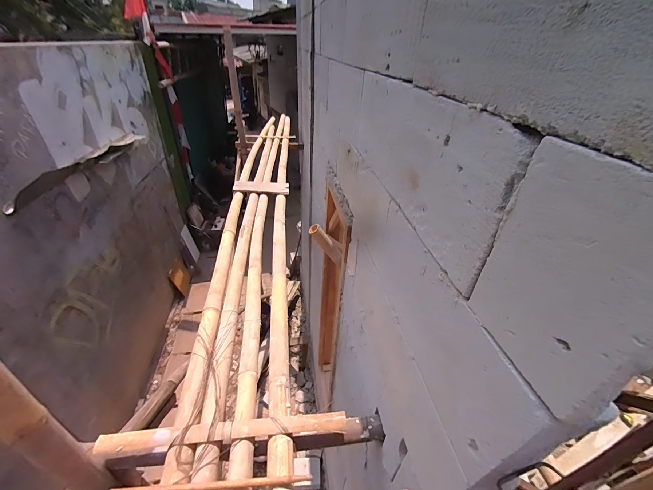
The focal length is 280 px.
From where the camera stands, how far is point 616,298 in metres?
0.19

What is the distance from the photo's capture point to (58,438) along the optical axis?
0.50 m

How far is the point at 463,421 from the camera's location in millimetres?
368

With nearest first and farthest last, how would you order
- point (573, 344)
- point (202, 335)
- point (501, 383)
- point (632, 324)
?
1. point (632, 324)
2. point (573, 344)
3. point (501, 383)
4. point (202, 335)

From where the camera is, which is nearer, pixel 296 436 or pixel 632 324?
pixel 632 324

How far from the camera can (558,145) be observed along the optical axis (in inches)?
8.62

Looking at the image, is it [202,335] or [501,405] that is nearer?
[501,405]

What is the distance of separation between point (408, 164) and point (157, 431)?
0.79 meters

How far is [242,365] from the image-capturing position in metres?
0.80

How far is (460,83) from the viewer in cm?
33.5

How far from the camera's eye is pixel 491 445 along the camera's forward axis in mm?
317

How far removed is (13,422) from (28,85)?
199.9 cm

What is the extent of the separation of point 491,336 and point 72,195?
8.450 feet

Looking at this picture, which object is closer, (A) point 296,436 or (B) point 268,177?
(A) point 296,436

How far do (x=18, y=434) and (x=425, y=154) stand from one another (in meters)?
0.77

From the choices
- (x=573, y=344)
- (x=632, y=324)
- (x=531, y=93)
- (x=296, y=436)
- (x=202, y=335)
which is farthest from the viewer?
(x=202, y=335)

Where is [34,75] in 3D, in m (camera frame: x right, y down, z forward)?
(-1.663, -0.967, 1.599)

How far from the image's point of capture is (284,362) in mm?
803

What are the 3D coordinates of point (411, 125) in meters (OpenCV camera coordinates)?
(0.141, -0.198, 0.466)

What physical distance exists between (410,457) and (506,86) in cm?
64.1

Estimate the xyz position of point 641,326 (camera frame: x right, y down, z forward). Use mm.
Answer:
(196, 51, 175)

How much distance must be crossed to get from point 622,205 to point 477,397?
0.27 m

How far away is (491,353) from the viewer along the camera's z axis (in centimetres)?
30.8
